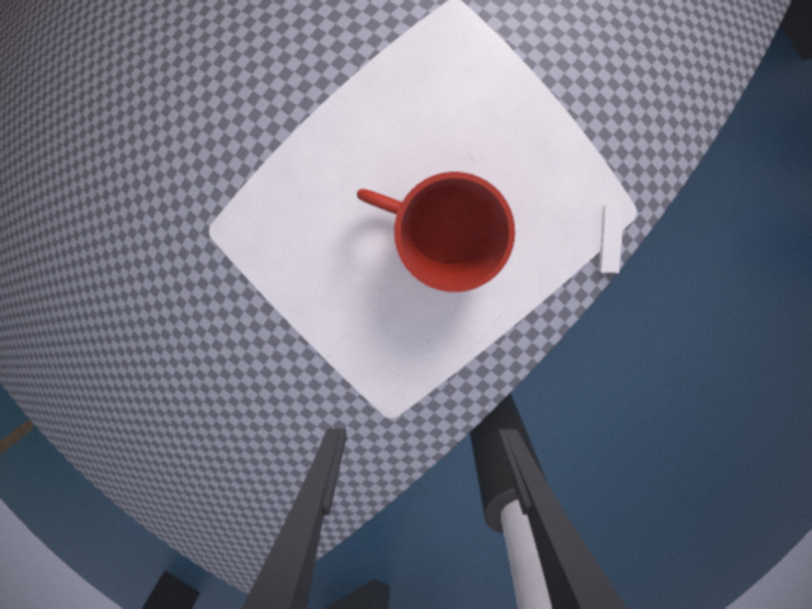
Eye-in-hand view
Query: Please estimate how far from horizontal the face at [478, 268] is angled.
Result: 87 deg.
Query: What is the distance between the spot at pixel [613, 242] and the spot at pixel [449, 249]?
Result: 164 mm.
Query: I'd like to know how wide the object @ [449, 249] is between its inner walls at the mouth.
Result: 80 mm.
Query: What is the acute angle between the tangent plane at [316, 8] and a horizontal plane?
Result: 0 deg.
